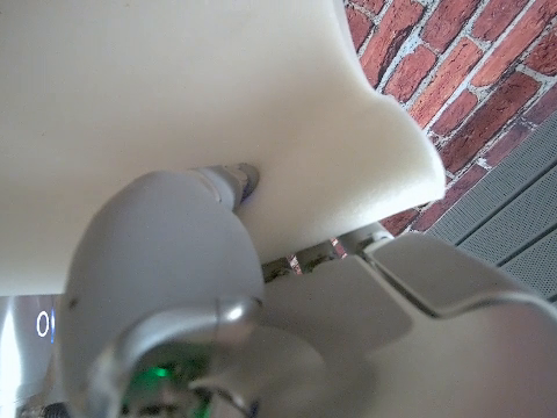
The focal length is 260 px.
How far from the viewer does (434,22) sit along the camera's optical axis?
0.471 metres

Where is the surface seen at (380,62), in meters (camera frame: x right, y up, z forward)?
(0.176, 0.240, 0.495)

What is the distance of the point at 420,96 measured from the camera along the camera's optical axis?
1.768ft

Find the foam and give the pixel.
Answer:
[136, 128]

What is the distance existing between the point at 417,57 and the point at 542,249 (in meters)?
1.099

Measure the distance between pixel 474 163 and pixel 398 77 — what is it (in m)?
0.257

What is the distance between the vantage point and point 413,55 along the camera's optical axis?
1.624ft

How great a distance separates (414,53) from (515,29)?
0.521 ft

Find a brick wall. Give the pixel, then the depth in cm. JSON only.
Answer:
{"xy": [460, 70], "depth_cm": 52.1}

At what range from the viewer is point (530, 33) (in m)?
0.503

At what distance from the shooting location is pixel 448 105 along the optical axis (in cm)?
56.3

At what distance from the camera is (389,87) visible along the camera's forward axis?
52.3 cm

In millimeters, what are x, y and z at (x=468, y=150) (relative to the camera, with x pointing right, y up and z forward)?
(394, 113, 608)

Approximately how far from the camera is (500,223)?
4.148ft

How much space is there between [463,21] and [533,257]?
1103 mm

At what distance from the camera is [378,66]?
50.0 cm
